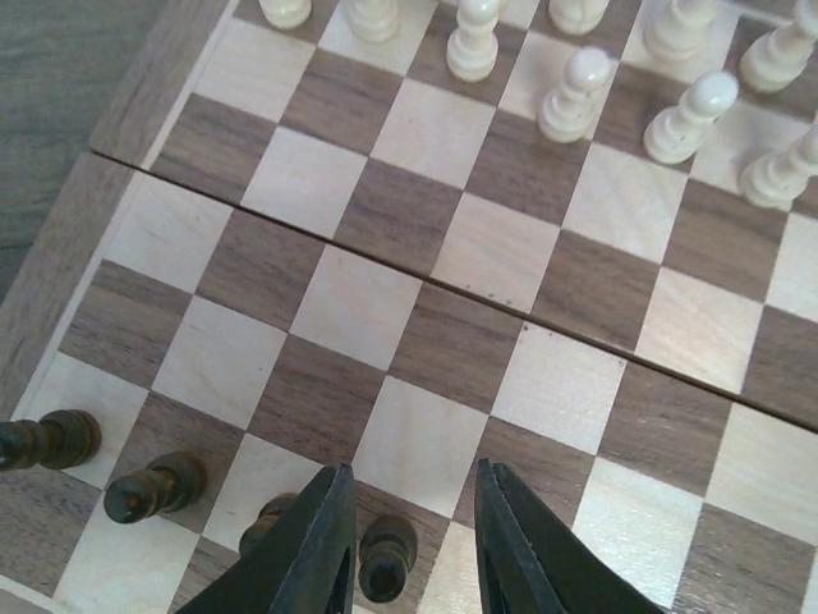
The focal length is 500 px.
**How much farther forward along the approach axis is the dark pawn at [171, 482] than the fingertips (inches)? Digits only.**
0.9

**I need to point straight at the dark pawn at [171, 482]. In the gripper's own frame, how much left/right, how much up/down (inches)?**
2.4 left and 0.8 down

